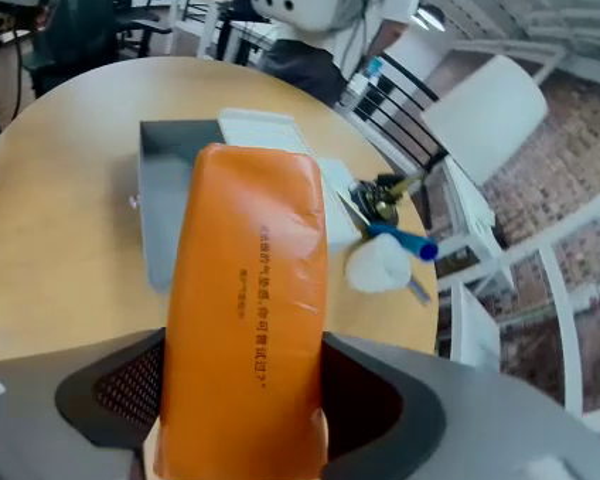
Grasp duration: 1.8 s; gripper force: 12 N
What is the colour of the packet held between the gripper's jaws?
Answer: Orange
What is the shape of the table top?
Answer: Round
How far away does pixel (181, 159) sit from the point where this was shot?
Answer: 30.7 cm
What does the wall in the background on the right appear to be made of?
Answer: Brick
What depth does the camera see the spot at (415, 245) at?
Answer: 28.0 cm
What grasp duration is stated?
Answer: 1.8 s
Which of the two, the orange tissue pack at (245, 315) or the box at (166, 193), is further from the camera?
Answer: the box
